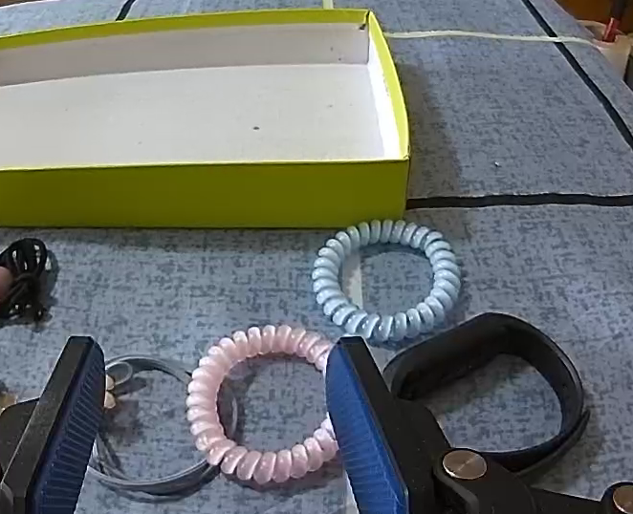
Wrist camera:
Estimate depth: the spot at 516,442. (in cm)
~16.6 cm.
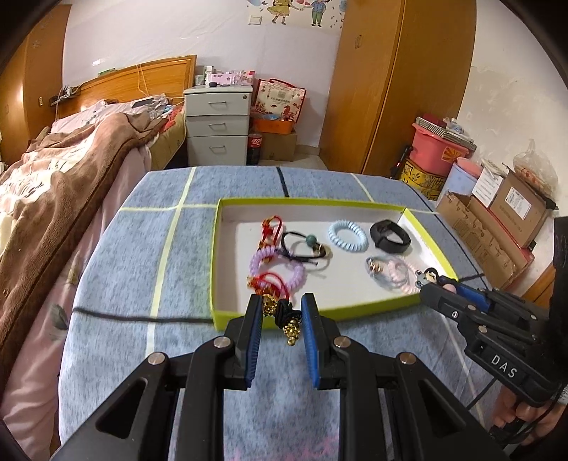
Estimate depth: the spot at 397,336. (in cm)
~18.1 cm.
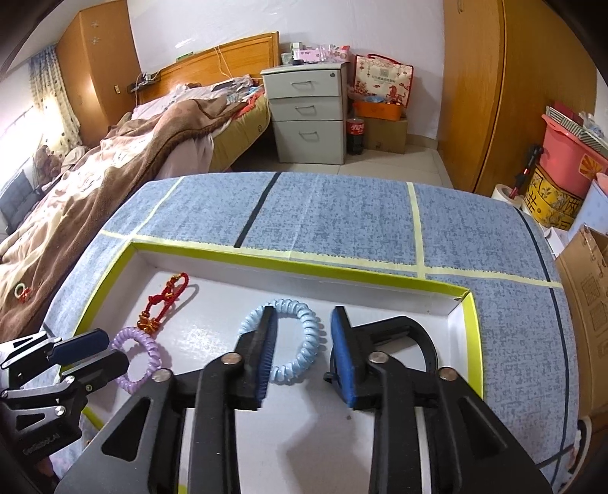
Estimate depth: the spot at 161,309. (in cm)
~16.4 cm.
